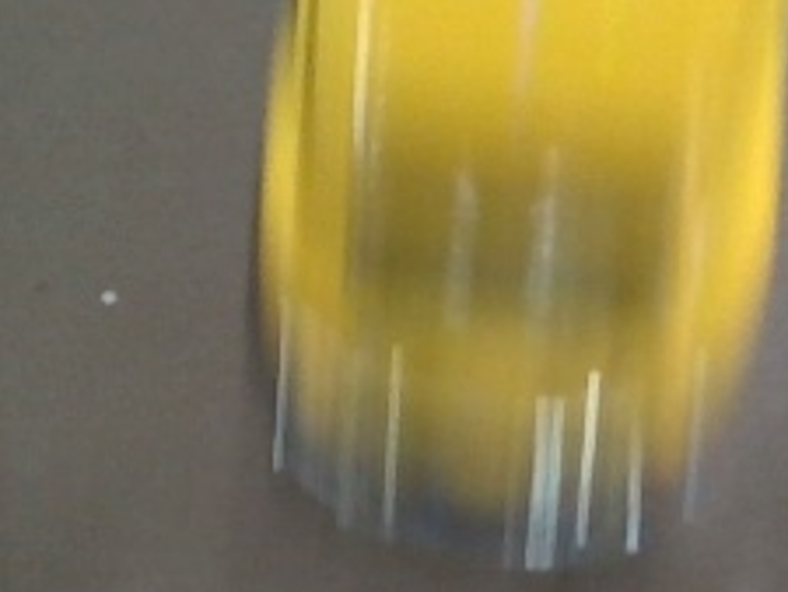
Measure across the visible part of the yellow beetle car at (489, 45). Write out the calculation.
Physical size ≈ 4.5 cm
Edges: (290, 20), (783, 82)
Size in the image = √((783 - 290)² + (82 - 20)²) = 497 px
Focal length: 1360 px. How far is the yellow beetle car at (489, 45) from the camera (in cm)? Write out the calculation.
Distance = focal length · physical size / size in the image = 1360 · 4.5 / 497 = 12.3 cm
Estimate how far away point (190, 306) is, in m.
0.139
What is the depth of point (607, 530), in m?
0.141
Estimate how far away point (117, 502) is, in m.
0.142
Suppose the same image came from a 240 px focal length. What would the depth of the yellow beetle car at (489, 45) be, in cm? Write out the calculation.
Distance = focal length · physical size / size in the image = 240 · 4.5 / 497 = 2.2 cm
